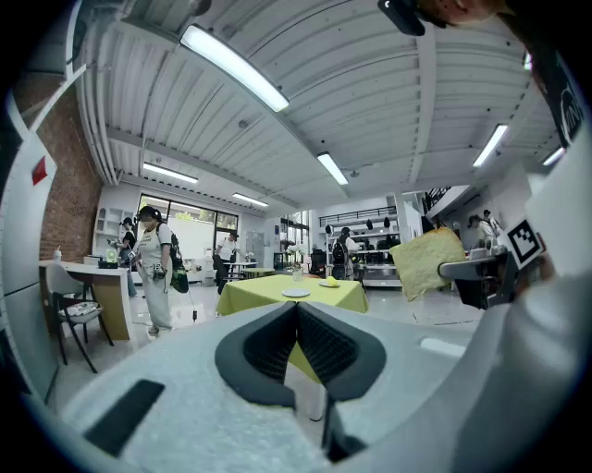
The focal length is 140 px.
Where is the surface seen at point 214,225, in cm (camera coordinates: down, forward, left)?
(-27.3, 454.4, 286.3)

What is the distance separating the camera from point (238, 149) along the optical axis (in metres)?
2.242

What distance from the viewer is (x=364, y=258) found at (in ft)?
10.551

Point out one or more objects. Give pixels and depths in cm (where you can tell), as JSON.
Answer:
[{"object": "bread", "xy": [426, 260]}, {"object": "small white plate", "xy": [297, 292], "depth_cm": 73.0}]

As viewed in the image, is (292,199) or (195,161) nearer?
(195,161)

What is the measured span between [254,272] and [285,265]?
352.6 centimetres

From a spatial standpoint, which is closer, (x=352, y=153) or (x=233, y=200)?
(x=352, y=153)

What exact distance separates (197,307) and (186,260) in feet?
7.370

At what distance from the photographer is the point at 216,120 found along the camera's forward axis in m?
1.557

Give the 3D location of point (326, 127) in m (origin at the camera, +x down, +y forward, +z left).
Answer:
(-1.634, 1.800, -0.490)

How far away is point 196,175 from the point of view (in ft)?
9.621

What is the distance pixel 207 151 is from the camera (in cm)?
218.7

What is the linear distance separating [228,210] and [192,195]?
4.435 feet

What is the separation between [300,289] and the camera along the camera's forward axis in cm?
78.1

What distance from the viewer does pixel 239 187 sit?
3.732 meters

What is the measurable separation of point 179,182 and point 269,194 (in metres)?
2.632

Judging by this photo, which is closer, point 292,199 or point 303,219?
point 292,199

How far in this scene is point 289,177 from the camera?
10.818ft
